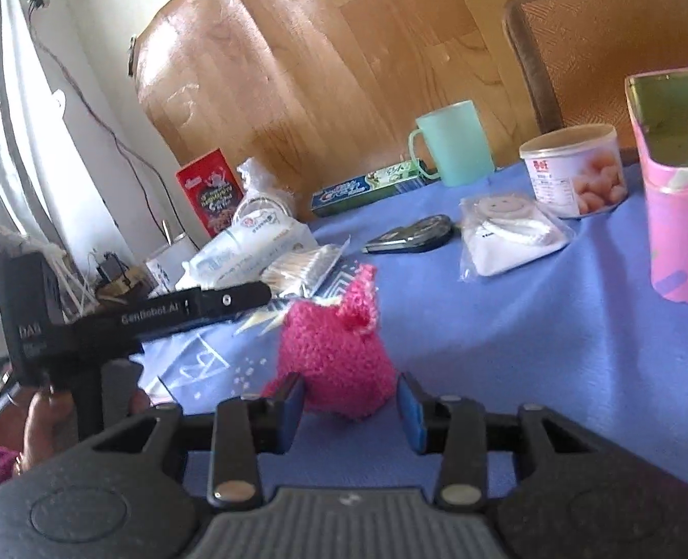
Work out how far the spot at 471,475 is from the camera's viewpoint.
2.4 inches

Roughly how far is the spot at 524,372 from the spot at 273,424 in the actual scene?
4.7 inches

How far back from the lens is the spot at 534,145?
11.0 inches

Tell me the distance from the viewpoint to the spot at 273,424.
3.7 inches

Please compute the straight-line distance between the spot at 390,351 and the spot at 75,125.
37.0 inches

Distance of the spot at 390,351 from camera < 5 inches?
No

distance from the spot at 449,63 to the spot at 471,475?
22.2 inches

